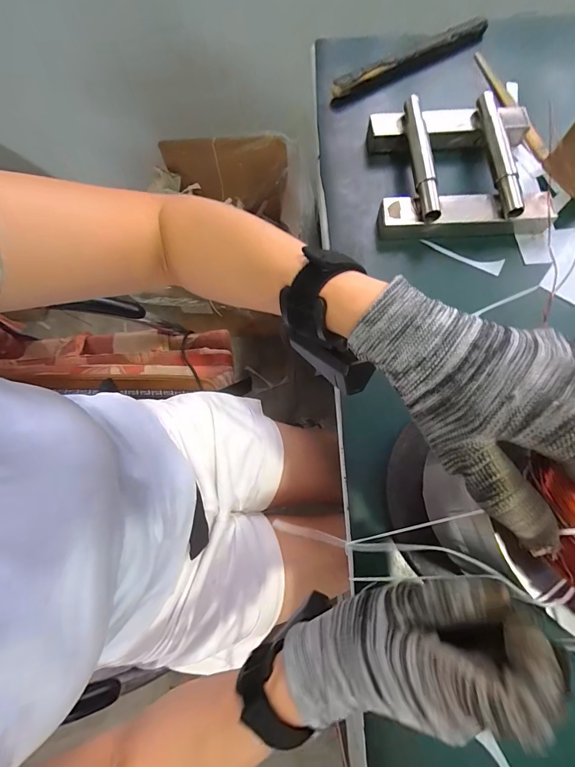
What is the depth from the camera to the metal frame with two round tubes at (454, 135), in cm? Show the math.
Edge pixels: (377, 214), (556, 214)
Real size across the line of sight ≈ 21.9 cm
Size in pixels = 556 − 377 = 179 px
Focal length ≈ 340 px
Depth = focal length × real size / size in pixels = 340 × 21.9 / 179 = 41.6 cm
